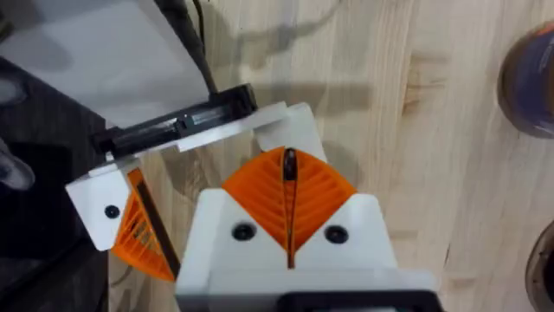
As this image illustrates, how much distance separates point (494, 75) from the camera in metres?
0.380

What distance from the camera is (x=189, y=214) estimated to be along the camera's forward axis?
0.406 meters

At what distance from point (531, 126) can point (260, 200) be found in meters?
0.400

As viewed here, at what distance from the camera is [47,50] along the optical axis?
0.118 metres

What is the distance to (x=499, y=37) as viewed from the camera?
1.220ft

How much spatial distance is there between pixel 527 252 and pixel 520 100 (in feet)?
0.704

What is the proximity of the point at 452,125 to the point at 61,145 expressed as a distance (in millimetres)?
1402

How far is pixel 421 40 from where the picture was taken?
1.218ft

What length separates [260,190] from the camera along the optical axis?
165 millimetres

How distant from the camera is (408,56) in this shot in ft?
1.228

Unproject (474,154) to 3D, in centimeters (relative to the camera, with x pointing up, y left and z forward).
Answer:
(-0.5, -24.4, 39.7)

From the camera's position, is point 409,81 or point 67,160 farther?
point 67,160

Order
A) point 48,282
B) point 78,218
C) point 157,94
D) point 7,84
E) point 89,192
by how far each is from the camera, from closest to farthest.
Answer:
point 157,94 < point 89,192 < point 48,282 < point 7,84 < point 78,218

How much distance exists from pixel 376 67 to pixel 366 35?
39 mm

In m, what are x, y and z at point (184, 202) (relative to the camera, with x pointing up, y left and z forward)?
(-0.065, 0.122, 0.403)

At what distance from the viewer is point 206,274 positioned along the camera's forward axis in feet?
0.369

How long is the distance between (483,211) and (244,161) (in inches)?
12.42

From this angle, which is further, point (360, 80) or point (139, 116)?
point (360, 80)

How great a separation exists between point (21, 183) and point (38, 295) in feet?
4.196

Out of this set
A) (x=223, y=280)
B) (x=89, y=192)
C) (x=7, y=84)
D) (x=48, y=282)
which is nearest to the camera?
(x=223, y=280)

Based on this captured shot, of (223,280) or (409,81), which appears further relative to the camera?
(409,81)

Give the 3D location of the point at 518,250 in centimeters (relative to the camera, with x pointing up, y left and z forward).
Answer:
(-13.3, -31.7, 42.1)

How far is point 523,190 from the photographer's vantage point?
40.7cm
